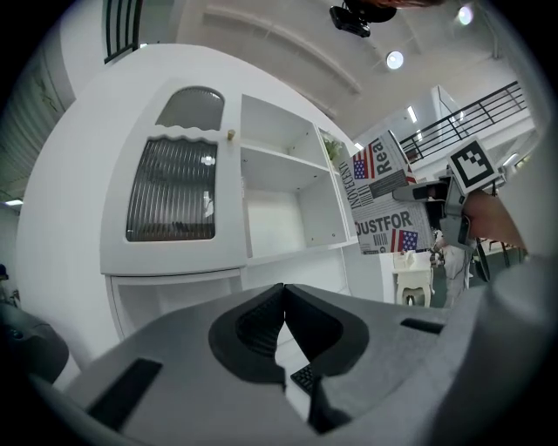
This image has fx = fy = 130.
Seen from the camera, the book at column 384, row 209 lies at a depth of 24.2 centimeters.
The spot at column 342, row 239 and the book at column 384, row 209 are 26.7 centimeters apart.
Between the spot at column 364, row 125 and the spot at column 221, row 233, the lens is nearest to the spot at column 221, row 233.
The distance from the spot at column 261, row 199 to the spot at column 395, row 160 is 51.4 centimeters.
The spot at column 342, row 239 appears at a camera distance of 48.9 centimeters.
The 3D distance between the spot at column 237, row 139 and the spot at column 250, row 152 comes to 5.5 centimeters.
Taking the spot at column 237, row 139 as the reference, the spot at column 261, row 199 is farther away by 28.3 centimeters.
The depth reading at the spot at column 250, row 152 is 36.2 centimeters.
